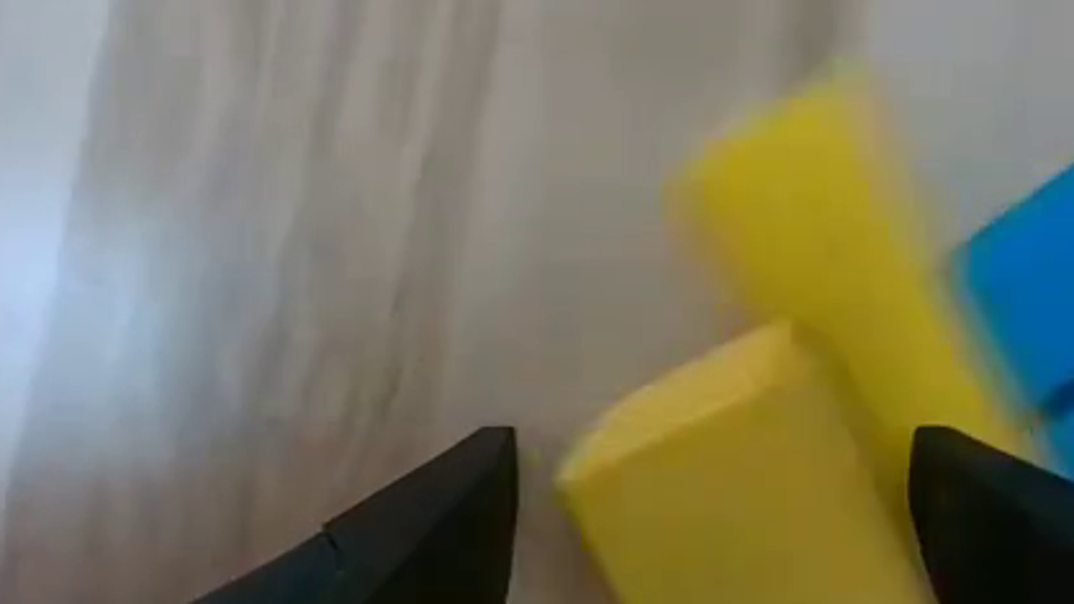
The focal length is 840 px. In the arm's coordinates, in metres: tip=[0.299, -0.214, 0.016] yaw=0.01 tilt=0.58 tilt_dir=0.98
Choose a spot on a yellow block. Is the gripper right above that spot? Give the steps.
Yellow block: pixel (715, 481)
Where the gripper would land: (706, 466)
Offset right in the image ≈ -0.008 m
Offset up in the image ≈ -0.001 m
Image right, in the arm's axes = (cos(yaw), sin(yaw)) = (cos(0.01), sin(0.01)) = (1.000, 0.010)
Image up, in the arm's axes = (-sin(yaw), cos(yaw)) = (-0.010, 1.000)
Move = offset right × image right + offset up × image up = -0.008 × (1.000, 0.010) + (-0.001) × (-0.010, 1.000) = (-0.008, -0.001) m
Goal = tip + move = (0.299, -0.214) + (-0.008, -0.001) = (0.291, -0.215) m
Distance to move = √((-0.008)² + (-0.001)²) = 0.008 m
Lined up (within 0.02 m)? 0.008 < 0.02, so yes
